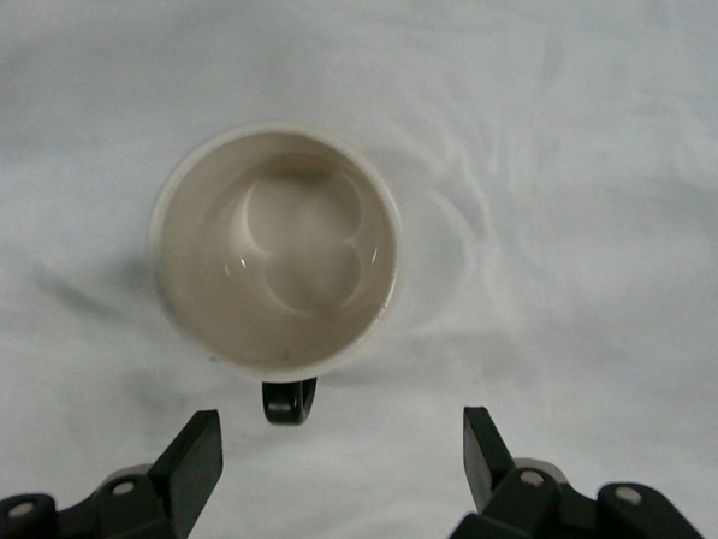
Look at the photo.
Give me the side offset to the mug at pixel (273, 248), measured from the fingertips. [cm] Round it. Format: JSON Count right as positive. Answer: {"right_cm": -4}
Along the approach vector, what's the offset from the TCP to the mug at pixel (273, 248)? [cm] Round it. Format: JSON Answer: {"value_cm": 9}
In the wrist-mounted camera's picture, how far above or below the tool's aim does the mug at pixel (273, 248) appear? [cm] Round it. Format: JSON Use signs: + is down. Answer: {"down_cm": -5}
